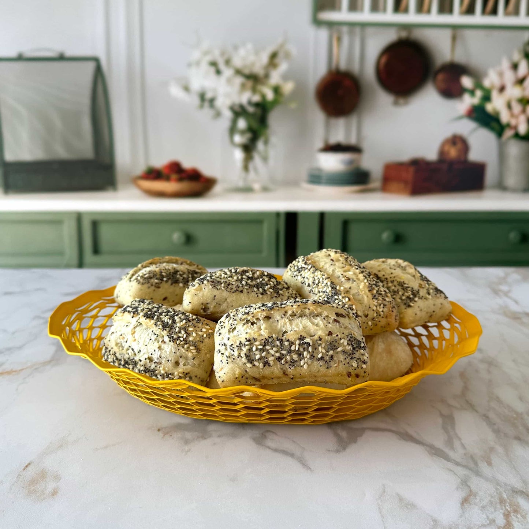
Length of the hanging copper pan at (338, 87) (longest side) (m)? ~0.28 metres.
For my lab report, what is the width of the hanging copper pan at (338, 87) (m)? ~0.14 metres.
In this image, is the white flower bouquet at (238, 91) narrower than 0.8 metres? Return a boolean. True
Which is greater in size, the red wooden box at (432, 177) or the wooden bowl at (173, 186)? The red wooden box.
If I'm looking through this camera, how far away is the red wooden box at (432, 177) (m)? ~2.47 metres.
